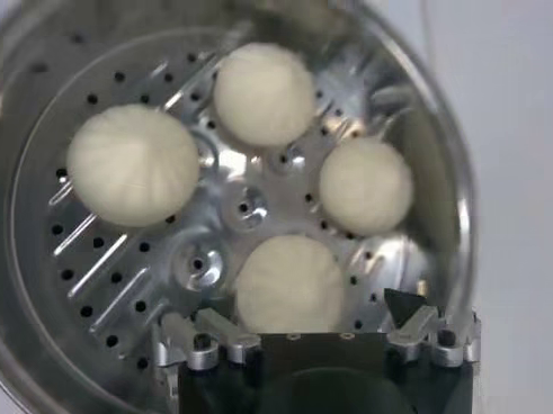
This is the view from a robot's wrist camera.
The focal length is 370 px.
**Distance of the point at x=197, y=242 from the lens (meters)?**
0.260 meters

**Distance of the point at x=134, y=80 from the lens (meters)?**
0.269 meters

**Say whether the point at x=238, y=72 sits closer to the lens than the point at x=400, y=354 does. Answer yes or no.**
No

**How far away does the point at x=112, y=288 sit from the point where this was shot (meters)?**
0.235 meters

